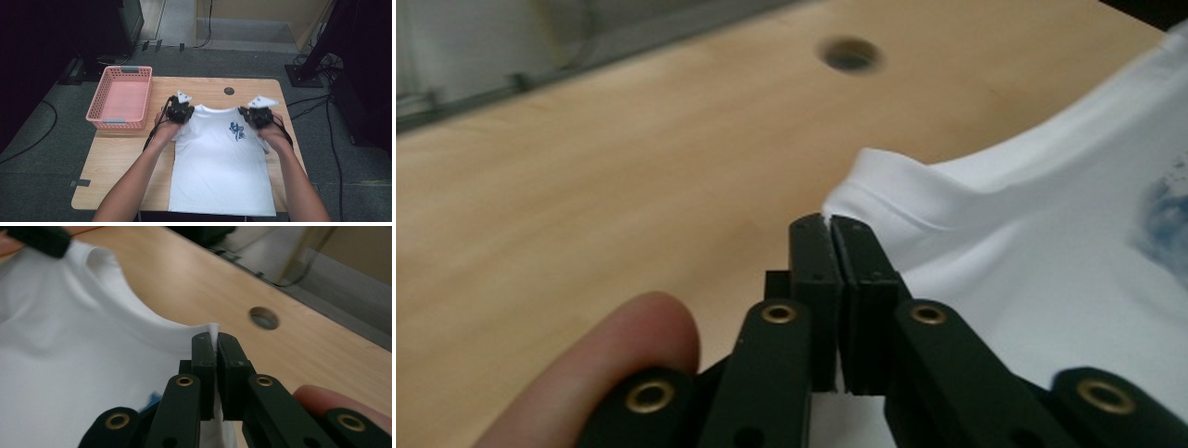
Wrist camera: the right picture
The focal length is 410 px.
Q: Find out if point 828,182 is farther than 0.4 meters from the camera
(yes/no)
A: No.
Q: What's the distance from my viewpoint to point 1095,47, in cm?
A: 33.5 centimeters.
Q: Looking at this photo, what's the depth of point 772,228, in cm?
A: 22.9 centimeters.
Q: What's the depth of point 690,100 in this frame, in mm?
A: 290 millimeters.
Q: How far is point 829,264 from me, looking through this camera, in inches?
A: 3.3 inches.
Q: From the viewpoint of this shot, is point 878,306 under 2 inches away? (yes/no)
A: No.
